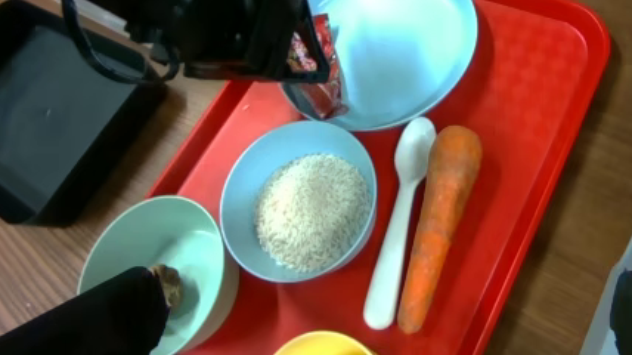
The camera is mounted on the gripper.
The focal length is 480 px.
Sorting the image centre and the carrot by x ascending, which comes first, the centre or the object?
The centre

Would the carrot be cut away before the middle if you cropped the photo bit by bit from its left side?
No

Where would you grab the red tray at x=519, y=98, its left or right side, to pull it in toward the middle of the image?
Left

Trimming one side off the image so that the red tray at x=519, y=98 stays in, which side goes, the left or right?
Left

